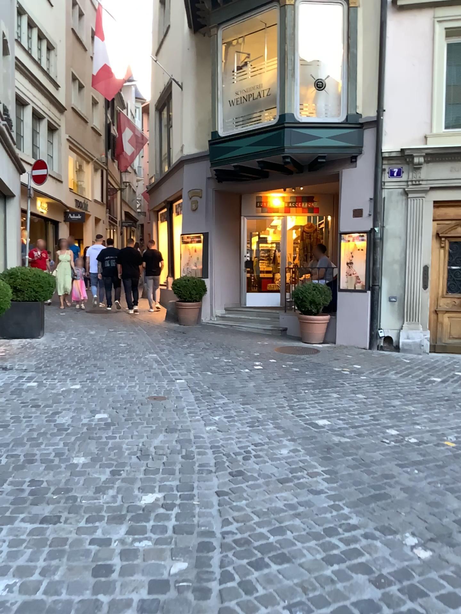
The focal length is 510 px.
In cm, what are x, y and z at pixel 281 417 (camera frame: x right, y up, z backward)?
(44, -100, -438)

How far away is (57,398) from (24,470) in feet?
5.15

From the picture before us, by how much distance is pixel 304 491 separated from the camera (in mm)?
2912

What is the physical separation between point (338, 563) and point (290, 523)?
38 centimetres

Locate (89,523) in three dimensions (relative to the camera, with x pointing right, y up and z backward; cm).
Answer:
(-69, -109, -251)

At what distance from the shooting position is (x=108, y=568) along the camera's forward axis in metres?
2.14

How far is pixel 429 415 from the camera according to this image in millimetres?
4574

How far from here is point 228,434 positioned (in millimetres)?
3902

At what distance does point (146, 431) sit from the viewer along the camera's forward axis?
3908mm

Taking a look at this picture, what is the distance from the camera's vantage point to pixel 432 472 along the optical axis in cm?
325

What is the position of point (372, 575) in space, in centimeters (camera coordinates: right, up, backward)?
(59, -115, -213)

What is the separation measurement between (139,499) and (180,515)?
303 mm

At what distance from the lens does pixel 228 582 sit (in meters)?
2.07

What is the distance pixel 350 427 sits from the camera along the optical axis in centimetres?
416

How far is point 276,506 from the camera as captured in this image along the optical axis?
272 centimetres
